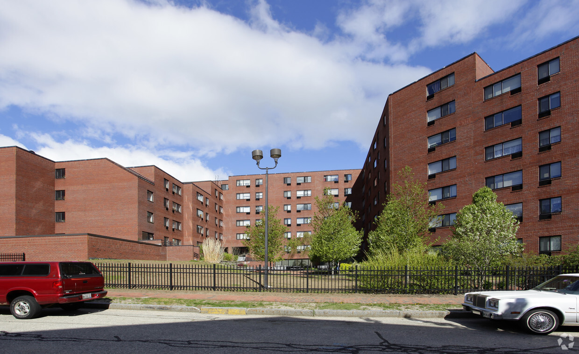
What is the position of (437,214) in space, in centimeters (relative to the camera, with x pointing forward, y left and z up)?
(3497, -1324, -333)

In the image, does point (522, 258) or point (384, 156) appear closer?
point (522, 258)

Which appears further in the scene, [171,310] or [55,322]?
[171,310]

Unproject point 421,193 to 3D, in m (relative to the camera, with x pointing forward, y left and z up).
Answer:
(28.55, -9.65, -1.21)

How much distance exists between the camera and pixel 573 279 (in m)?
9.34

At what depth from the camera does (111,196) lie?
43.4 m

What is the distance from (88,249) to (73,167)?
1979 cm

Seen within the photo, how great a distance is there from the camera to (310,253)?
1704 inches

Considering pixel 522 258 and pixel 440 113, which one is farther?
pixel 440 113

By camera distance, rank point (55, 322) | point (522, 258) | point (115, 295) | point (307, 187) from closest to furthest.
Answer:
1. point (55, 322)
2. point (115, 295)
3. point (522, 258)
4. point (307, 187)

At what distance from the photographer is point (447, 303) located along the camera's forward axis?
40.5ft

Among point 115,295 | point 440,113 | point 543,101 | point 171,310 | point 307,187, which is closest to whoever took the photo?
point 171,310

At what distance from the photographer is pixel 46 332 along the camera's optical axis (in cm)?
844

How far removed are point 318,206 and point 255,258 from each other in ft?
101

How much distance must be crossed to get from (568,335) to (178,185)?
55.2 meters

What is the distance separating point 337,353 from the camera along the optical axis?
687 centimetres

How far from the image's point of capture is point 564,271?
15484mm

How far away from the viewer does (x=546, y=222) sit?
28.1 m

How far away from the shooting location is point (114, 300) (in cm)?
1273

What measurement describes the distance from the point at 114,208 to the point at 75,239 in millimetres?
15118

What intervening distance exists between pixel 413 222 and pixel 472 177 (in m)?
10.9

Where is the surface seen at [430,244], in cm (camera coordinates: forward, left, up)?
(3009, -1089, -517)

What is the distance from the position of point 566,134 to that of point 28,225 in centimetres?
4792
